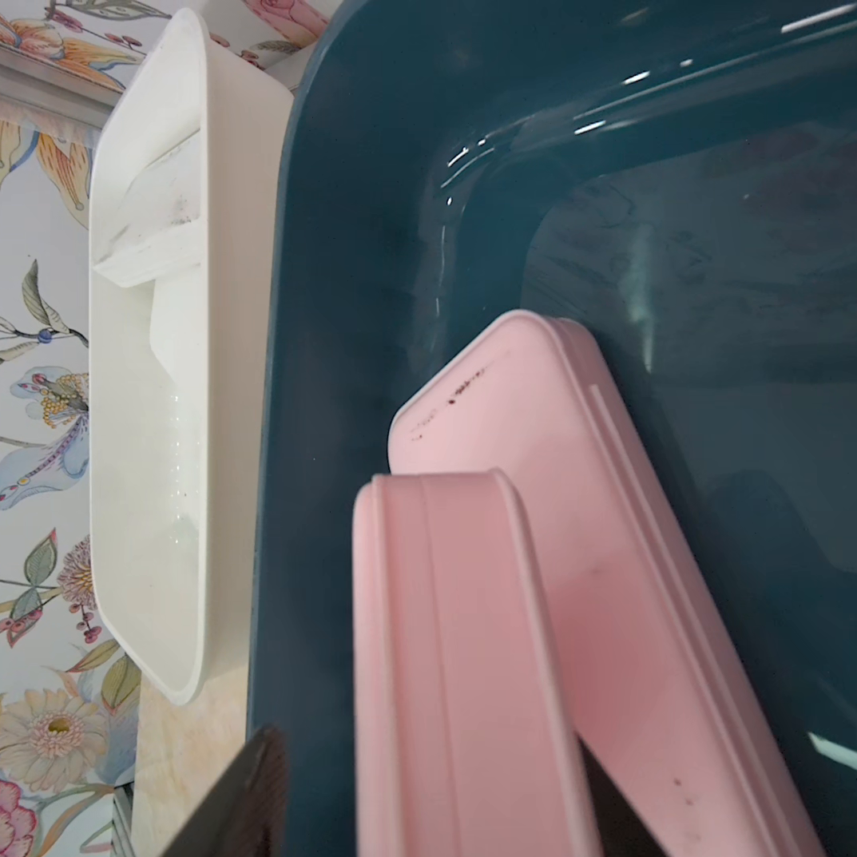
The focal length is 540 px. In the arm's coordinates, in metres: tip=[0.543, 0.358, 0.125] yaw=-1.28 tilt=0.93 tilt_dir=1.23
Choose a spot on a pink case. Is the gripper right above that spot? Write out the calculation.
Pink case: pixel (521, 410)
Spot straight below the gripper: (593, 681)
Error right in the picture ≈ -0.023 m
Error up in the picture ≈ 0.066 m
Picture right, in the arm's axes = (cos(yaw), sin(yaw)) = (cos(-1.28), sin(-1.28)) = (0.287, -0.958)
Picture up, in the arm's axes = (-sin(yaw), cos(yaw)) = (0.958, 0.287)
Move = error right × picture right + error up × picture up = -0.023 × (0.287, -0.958) + 0.066 × (0.958, 0.287) = (0.057, 0.041) m
Goal = tip + move = (0.543, 0.358) + (0.057, 0.041) = (0.600, 0.399) m
Distance to move = √(0.057² + 0.041²) = 0.070 m
Lined up (within 0.02 m)? 0.070 ≥ 0.02, so no
